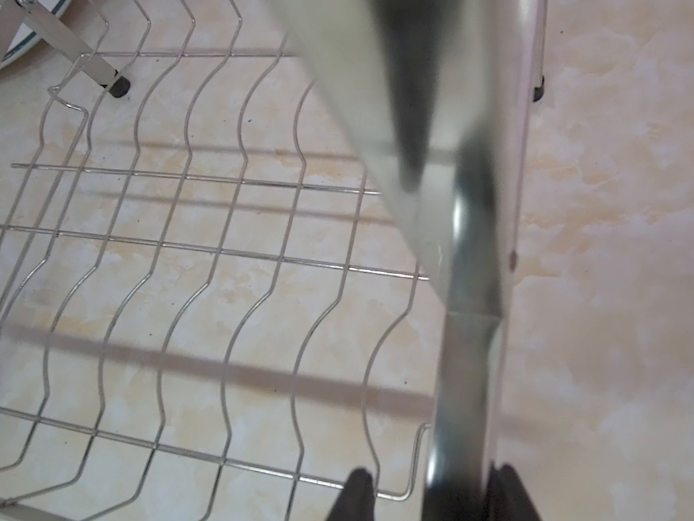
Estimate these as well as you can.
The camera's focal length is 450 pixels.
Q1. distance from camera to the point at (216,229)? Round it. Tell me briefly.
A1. The estimated depth of the point at (216,229) from the camera is 30 centimeters.

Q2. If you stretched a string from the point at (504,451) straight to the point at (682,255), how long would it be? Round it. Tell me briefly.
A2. Measured point to point, the point at (504,451) and the point at (682,255) are 13 centimeters apart.

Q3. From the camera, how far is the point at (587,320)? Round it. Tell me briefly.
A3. The camera is separated from the point at (587,320) by 21 centimeters.

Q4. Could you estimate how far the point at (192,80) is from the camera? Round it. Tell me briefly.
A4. The point at (192,80) lies at roughly 35 centimeters from the camera.

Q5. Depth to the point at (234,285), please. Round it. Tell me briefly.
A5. The z-distance from the camera to the point at (234,285) is 29 centimeters.

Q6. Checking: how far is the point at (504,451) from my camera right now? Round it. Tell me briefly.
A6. Seen from the camera, the point at (504,451) lies at a depth of 21 centimeters.

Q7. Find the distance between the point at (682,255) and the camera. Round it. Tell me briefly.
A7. Along the camera's viewing axis, the point at (682,255) is 20 centimeters out.

